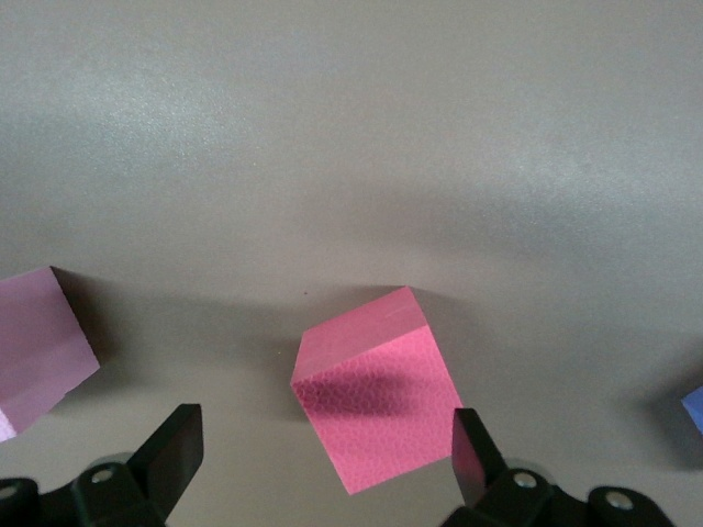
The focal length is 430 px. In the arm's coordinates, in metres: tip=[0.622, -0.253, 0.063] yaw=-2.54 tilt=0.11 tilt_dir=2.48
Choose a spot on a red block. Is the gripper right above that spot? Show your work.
Red block: at (379, 402)
Where the gripper would land: (328, 413)
Offset right in the image ≈ 0.021 m
Offset up in the image ≈ 0.004 m
Image right, in the arm's axes = (cos(yaw), sin(yaw)) = (cos(-2.54), sin(-2.54)) = (-0.824, -0.566)
Image up, in the arm's axes = (-sin(yaw), cos(yaw)) = (0.566, -0.824)
Move = offset right × image right + offset up × image up = 0.021 × (-0.824, -0.566) + 0.004 × (0.566, -0.824) = (-0.015, -0.015) m
Target = tip + move = (0.622, -0.253) + (-0.015, -0.015) = (0.607, -0.268) m
Distance to move = √((-0.015)² + (-0.015)²) = 0.021 m
Lined up (within 0.02 m)? 0.021 ≥ 0.02, so no
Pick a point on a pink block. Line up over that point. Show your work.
Pink block: at (38, 345)
Where the gripper would land: (328, 413)
Offset right in the image ≈ -0.135 m
Offset up in the image ≈ 0.022 m
Image right, in the arm's axes = (cos(yaw), sin(yaw)) = (cos(-2.54), sin(-2.54)) = (-0.824, -0.566)
Image up, in the arm's axes = (-sin(yaw), cos(yaw)) = (0.566, -0.824)
Move = offset right × image right + offset up × image up = -0.135 × (-0.824, -0.566) + 0.022 × (0.566, -0.824) = (0.124, 0.058) m
Target = tip + move = (0.622, -0.253) + (0.124, 0.058) = (0.746, -0.195) m
Distance to move = √(0.124² + 0.058²) = 0.137 m
Already lined up (within 0.02 m)? 0.137 ≥ 0.02, so no
